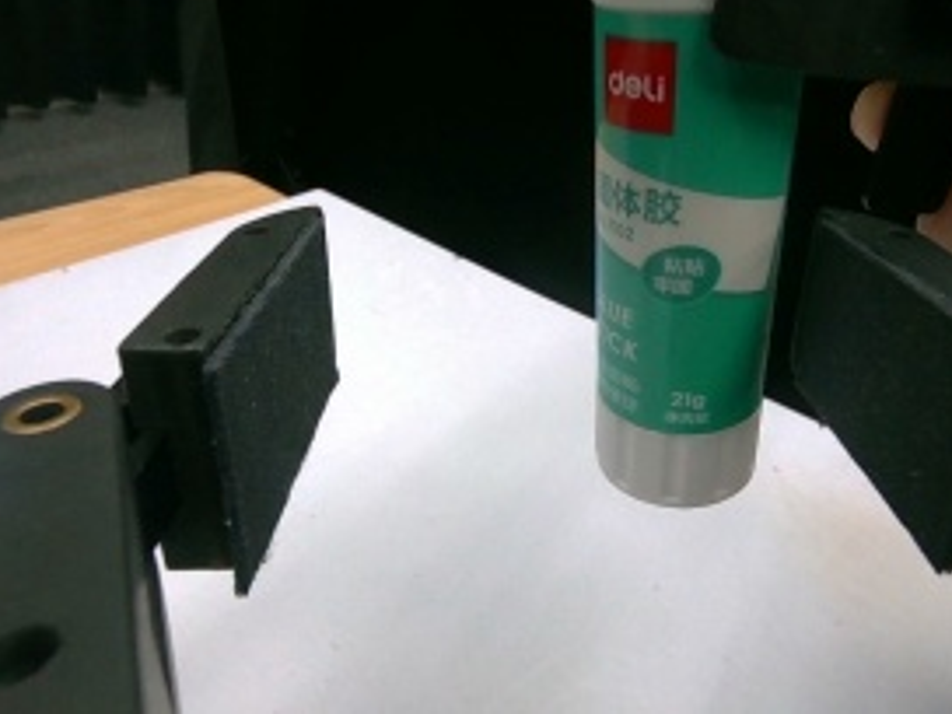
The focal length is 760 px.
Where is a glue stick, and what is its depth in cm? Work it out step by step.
Location: (694, 148)
Endpoints: (598, 191), (787, 189)
Size in pixels = sqrt((787 - 598)**2 + (191 - 189)**2) = 189 px
Actual size ~ 2.3 cm
Distance = focal length * actual size / size in pixels = 760 * 2.3 / 189 = 9.2 cm
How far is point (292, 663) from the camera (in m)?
0.238
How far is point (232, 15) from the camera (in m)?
1.359
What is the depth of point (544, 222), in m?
1.128
